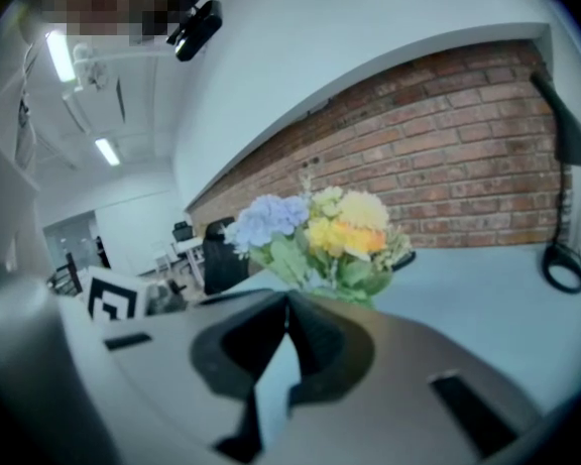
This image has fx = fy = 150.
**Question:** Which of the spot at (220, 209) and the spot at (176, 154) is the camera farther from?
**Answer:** The spot at (176, 154) sits farther back.

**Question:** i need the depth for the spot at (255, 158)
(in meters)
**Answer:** It's 1.00 meters away.

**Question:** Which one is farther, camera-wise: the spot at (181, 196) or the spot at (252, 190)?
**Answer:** The spot at (181, 196) is the more distant one.

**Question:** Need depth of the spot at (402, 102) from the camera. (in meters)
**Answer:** Roughly 0.35 meters.

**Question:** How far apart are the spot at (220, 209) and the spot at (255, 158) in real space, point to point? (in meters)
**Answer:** Around 1.09 meters.

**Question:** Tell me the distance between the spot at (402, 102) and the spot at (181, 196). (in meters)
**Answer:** Close to 4.56 meters.

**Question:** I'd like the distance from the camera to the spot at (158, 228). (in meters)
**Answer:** Close to 3.42 meters.

